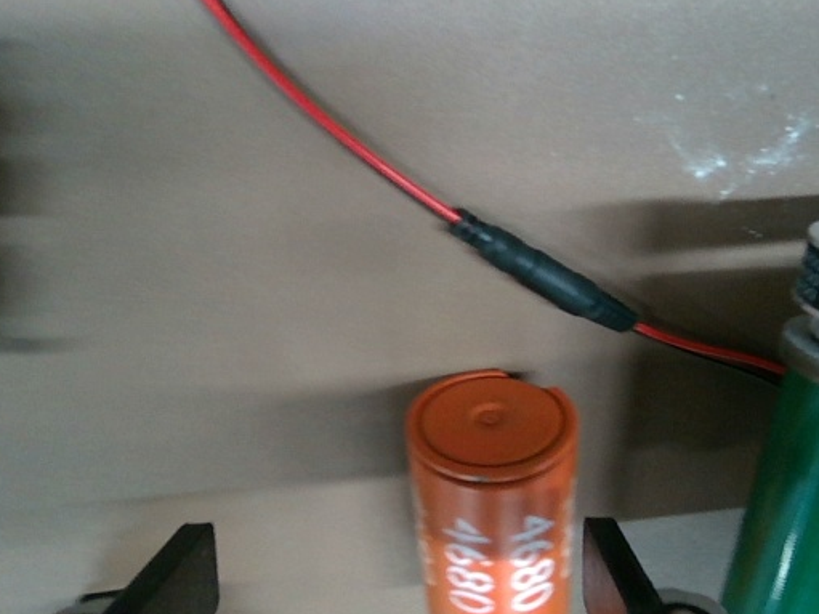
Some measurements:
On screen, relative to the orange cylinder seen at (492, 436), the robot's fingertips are lower.
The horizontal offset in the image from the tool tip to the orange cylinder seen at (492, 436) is 0.023 meters to the right.
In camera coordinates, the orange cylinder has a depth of 0.161 meters.
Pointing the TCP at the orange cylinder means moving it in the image up.
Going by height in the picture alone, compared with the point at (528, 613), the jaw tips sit higher.
